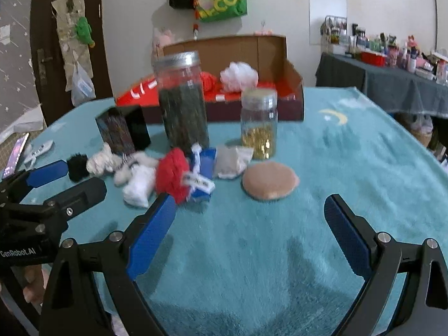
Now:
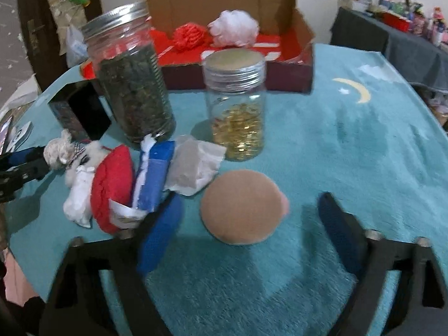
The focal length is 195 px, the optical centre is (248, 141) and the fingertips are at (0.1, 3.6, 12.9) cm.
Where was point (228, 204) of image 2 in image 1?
[261, 177]
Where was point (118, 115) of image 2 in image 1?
[174, 127]
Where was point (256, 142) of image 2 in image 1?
[271, 148]
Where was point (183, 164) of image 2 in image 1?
[225, 160]
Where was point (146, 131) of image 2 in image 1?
[192, 141]
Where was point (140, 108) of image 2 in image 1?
[191, 124]
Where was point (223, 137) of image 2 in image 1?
[250, 144]
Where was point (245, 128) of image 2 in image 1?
[265, 136]
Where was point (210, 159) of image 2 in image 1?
[244, 157]
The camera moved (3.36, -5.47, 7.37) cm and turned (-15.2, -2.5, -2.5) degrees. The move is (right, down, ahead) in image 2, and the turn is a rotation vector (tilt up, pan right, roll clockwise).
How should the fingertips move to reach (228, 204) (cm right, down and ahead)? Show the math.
Same point in image 1: (261, 177)
Lens distortion: small
With the camera's turn undone = (261, 177) rotated by (15.2, 2.5, 2.5) degrees = (269, 126)
Parallax in y = 126 - 204 = -78 px
Pixels from centre = 126 - 141 = -15 px
Depth = (focal length * move down - pixels from centre * move ahead) / parallax = (195 * (-5.47) - (-15) * 7.37) / (-78) = (-1066.65 - (-110.55)) / (-78) = -956.1 / (-78) = 12.3 cm
Right of the camera: about -1.4 cm
Down from the camera: about 4.1 cm
Offset = (right, down, depth) - fingertips = (-1.4, 4.1, 12.3) - (0.1, 3.6, 12.9) = (-1.5, 0.5, -0.6) cm
Would closing now pinch that exact spot? yes
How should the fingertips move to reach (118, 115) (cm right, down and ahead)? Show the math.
Same point in image 1: (174, 127)
Lens distortion: too large to triangulate
Estimated depth: about 13.9 cm
Right of the camera: about -11.1 cm
Down from the camera: about -2.2 cm
Offset = (right, down, depth) - fingertips = (-11.1, -2.2, 13.9) - (0.1, 3.6, 12.9) = (-11.2, -5.8, 1.0) cm
Would closing now pinch that exact spot? no
